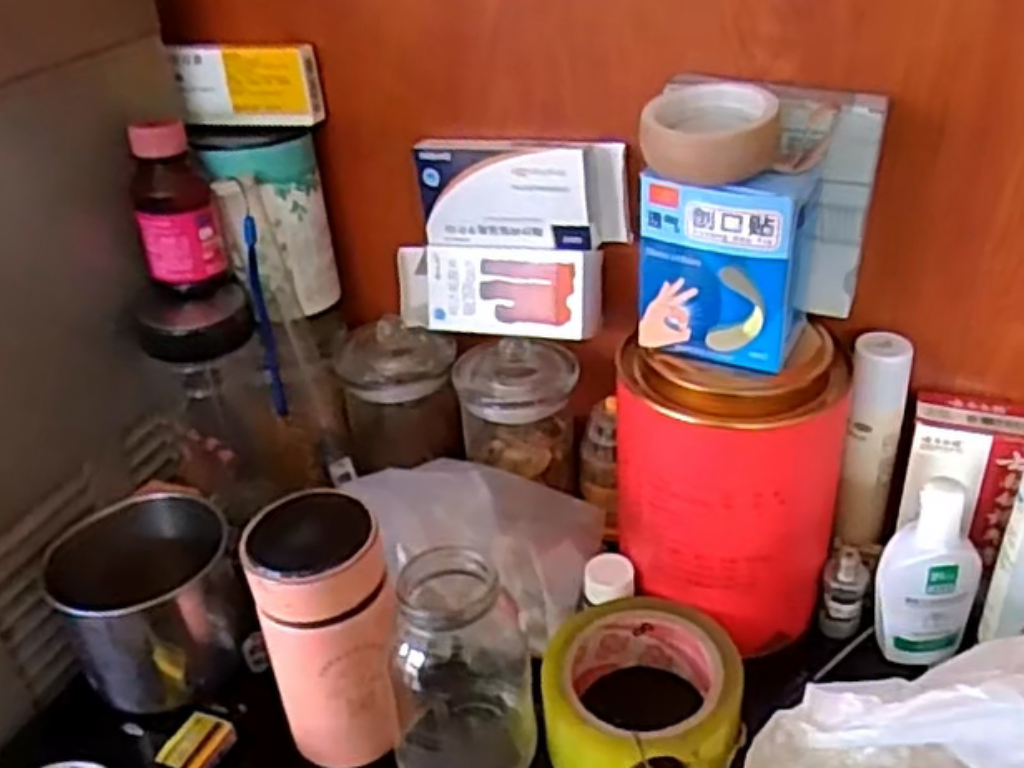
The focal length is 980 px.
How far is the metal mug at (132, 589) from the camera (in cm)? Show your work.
Edges: (101, 509), (195, 701)
Actual span ≈ 12.0 cm
Span in the image = √((195 - 101)² + (701 - 509)²) = 214 px
Depth = focal length · actual span / span in the image = 980 · 12.0 / 214 = 55.0 cm
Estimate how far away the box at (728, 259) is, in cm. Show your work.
Edges: (765, 172), (765, 373)
Actual span ≈ 10.3 cm
Span in the image = 373 - 172 = 201 px
Depth = focal length · actual span / span in the image = 980 · 10.3 / 201 = 50.2 cm
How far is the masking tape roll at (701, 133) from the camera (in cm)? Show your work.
Edges: (638, 133), (780, 133)
Actual span ≈ 6.7 cm
Span in the image = 780 - 638 = 142 px
Depth = focal length · actual span / span in the image = 980 · 6.7 / 142 = 46.2 cm
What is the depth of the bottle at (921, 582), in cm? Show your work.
Edges: (952, 479), (905, 665)
Actual span ≈ 10.8 cm
Span in the image = √((952 - 905)² + (665 - 479)²) = 192 px
Depth = focal length · actual span / span in the image = 980 · 10.8 / 192 = 55.1 cm
